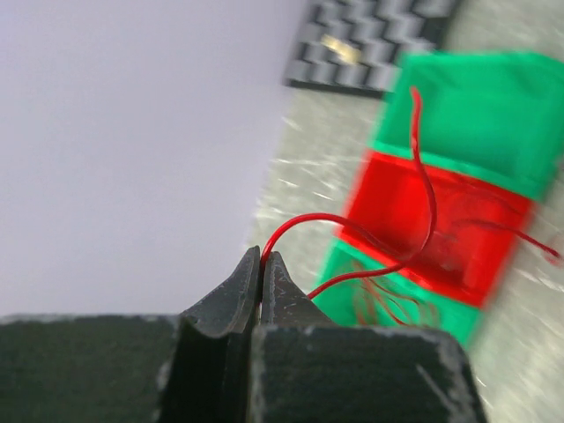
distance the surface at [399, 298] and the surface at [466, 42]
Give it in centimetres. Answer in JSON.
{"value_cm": 34.3}

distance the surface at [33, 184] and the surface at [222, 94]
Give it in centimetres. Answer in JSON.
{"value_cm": 33.8}

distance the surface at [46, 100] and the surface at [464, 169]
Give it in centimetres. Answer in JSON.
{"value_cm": 55.1}

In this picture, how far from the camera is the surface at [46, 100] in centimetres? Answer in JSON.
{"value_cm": 48.8}

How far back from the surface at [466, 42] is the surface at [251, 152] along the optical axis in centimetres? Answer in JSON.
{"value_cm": 26.3}

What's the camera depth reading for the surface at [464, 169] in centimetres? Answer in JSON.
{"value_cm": 33.8}

